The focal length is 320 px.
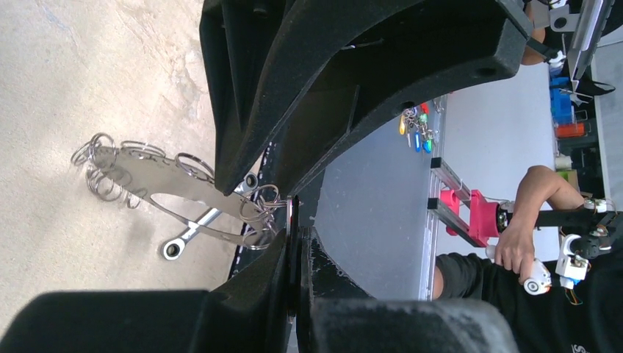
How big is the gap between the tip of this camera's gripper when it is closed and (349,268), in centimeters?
39.6

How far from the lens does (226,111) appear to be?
14.1cm

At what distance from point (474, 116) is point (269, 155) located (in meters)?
2.476

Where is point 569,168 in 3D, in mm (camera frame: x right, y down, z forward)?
(1849, -77, 2277)

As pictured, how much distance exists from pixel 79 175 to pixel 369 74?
25.8cm

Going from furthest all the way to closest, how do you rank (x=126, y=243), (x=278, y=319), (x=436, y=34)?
1. (x=126, y=243)
2. (x=436, y=34)
3. (x=278, y=319)

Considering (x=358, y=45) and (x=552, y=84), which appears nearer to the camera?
(x=358, y=45)

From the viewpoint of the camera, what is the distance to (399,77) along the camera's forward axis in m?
0.112

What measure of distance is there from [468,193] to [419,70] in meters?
0.974

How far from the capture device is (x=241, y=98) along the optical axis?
12.5 cm

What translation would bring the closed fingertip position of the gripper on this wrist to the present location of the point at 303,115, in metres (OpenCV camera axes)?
(0.002, -0.055, 0.003)

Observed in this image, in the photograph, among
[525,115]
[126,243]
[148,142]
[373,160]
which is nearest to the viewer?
[126,243]

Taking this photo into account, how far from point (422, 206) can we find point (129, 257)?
642 millimetres

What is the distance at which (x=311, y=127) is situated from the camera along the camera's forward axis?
145 millimetres

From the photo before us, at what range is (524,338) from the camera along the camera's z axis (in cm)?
89.1

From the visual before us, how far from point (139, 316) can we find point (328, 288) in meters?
0.055

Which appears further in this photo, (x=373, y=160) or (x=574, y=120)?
(x=574, y=120)

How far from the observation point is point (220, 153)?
14.5cm

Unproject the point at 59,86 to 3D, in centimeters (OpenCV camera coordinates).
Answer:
(-20.8, -7.5, 25.2)

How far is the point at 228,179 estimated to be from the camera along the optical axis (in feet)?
0.448

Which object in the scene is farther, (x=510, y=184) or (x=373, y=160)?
(x=510, y=184)

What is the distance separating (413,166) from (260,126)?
67.2 centimetres

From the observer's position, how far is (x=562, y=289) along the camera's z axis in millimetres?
867

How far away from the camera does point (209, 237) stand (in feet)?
1.116

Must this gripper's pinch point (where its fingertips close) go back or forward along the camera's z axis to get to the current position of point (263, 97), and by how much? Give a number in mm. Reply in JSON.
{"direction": "back", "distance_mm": 44}

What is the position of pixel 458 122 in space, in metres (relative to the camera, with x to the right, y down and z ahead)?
(1.132, -0.452, 2.501)

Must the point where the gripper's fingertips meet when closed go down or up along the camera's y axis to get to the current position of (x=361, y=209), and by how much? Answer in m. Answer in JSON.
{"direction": "down", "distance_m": 0.030}
